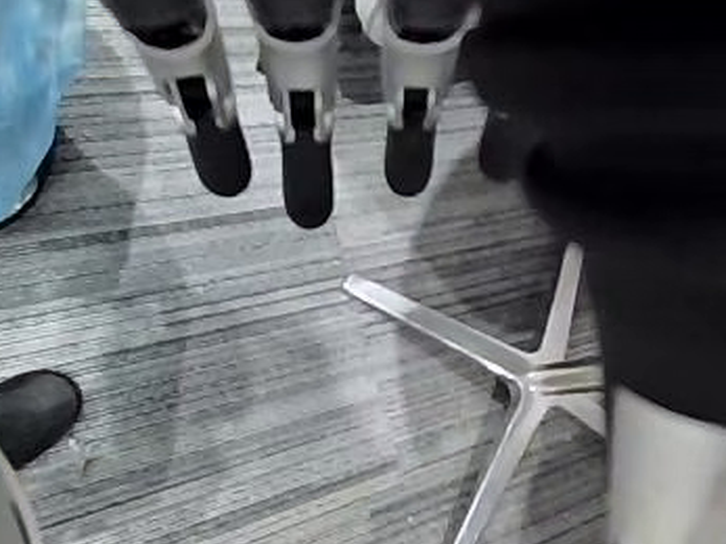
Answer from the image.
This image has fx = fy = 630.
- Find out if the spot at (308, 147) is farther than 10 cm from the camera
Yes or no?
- yes
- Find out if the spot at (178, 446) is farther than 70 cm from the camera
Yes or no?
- no
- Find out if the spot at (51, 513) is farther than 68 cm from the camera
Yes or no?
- no
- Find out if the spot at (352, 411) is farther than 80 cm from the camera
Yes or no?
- no
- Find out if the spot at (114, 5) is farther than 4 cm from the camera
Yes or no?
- yes
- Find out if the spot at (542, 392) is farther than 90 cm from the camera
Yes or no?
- no
